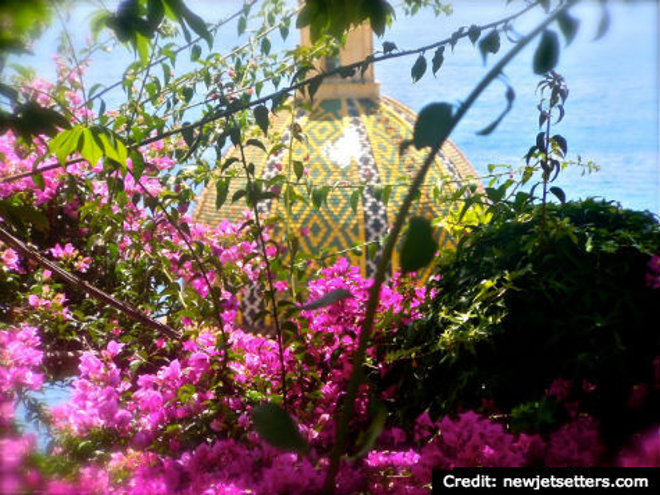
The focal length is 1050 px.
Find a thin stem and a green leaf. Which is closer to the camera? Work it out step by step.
Thin stem: at (268, 274), depth ≈ 173.5 cm
Green leaf: at (373, 428), depth ≈ 109.7 cm
Comparison: 109.7 < 173.5
Closer: green leaf
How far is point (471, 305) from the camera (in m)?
1.93
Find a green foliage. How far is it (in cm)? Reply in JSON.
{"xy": [417, 245], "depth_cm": 106.8}
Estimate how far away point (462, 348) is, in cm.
190.7
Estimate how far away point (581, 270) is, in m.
1.83
